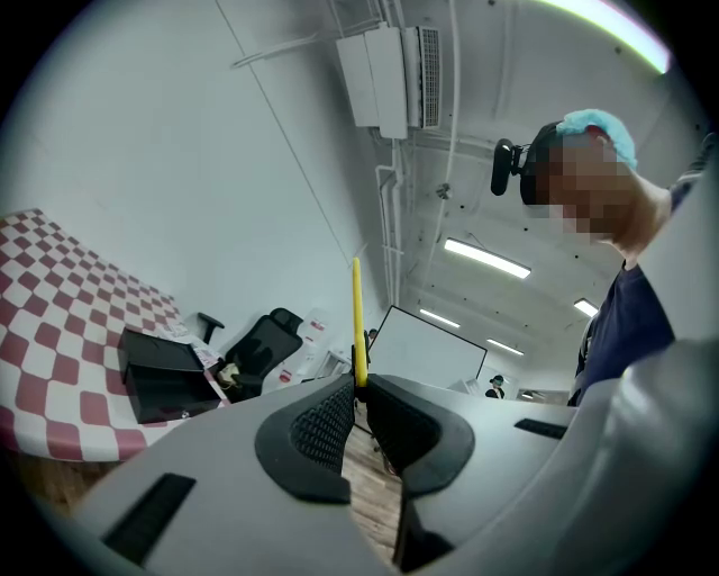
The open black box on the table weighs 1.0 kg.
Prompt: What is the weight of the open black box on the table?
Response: 1.0 kg

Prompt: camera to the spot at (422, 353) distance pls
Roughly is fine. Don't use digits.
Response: five feet

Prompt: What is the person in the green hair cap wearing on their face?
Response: The hair cap is light blue rather than green, and the person is wearing a black headset.

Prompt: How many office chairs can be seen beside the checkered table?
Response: There is one office chair beside the checkered table.

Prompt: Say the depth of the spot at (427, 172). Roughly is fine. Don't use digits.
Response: seven feet

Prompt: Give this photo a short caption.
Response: Fisheye view from a gripper indoors

